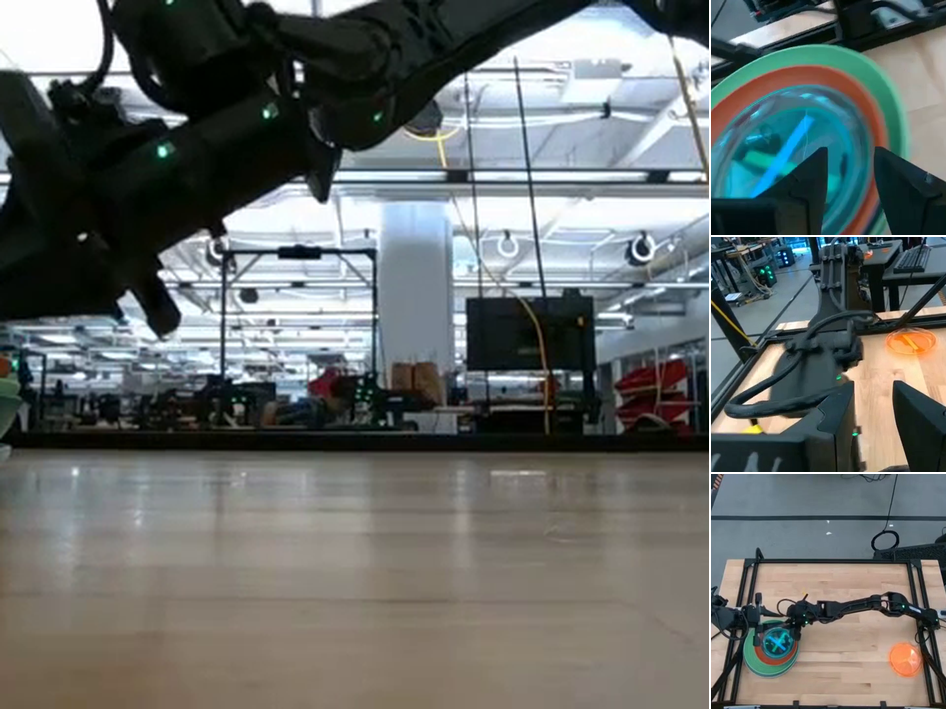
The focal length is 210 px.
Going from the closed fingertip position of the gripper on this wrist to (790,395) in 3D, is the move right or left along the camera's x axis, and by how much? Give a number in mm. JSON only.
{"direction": "left", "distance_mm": 57}

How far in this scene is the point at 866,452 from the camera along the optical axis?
408 mm

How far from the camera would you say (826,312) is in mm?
334

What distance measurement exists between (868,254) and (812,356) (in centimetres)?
125.6

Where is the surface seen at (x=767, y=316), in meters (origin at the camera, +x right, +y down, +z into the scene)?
(-0.995, -0.631, 3.645)

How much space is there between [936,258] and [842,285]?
43.00 inches

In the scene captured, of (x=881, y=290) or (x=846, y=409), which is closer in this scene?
(x=846, y=409)

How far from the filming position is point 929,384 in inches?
19.99

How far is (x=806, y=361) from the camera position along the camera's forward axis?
214 mm

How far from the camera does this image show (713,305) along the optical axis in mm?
1336

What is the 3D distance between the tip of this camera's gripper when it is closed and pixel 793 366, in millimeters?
117

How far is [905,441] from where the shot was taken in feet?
0.27

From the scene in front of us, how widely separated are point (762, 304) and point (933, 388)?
13.620ft

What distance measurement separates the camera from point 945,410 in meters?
0.07

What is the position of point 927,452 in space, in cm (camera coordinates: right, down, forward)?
(3.2, 3.2, 6.4)

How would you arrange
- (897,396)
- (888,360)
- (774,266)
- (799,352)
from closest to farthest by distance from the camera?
(897,396) → (799,352) → (888,360) → (774,266)

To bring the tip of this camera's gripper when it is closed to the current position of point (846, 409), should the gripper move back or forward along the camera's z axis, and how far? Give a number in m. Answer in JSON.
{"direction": "back", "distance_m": 0.034}

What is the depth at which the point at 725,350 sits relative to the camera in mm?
2912

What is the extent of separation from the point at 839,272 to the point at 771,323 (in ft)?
10.35

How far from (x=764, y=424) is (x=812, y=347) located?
1.259 feet

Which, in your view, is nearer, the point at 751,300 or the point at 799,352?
the point at 799,352

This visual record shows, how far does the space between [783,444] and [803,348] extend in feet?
0.61

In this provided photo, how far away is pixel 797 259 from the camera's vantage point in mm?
6476

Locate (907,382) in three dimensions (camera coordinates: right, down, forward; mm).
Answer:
(208, 73, 532)

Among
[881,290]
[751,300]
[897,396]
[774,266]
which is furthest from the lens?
[774,266]

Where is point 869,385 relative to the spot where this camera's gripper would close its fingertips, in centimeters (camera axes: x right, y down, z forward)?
(8.8, 6.2, 44.8)

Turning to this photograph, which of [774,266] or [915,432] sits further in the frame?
[774,266]
